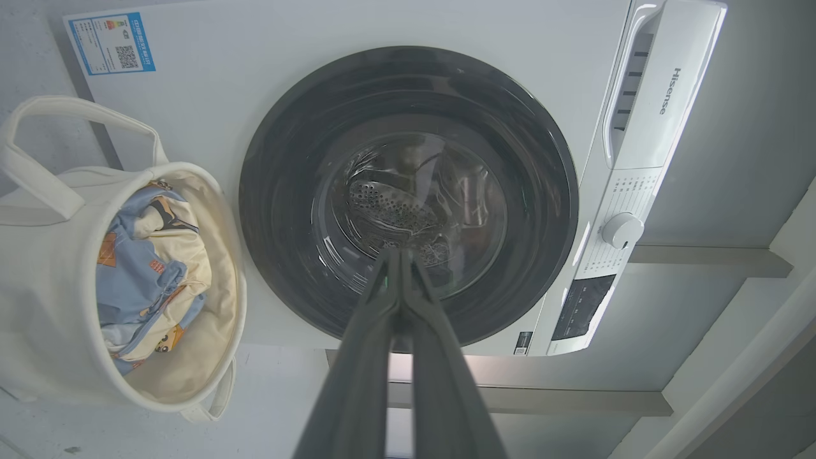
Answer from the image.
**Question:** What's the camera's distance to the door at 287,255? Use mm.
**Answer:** 493 mm

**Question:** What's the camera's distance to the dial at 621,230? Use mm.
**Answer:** 486 mm

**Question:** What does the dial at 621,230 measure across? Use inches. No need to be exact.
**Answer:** 2 in

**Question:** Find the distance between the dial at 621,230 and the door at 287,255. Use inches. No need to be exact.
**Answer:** 21 in

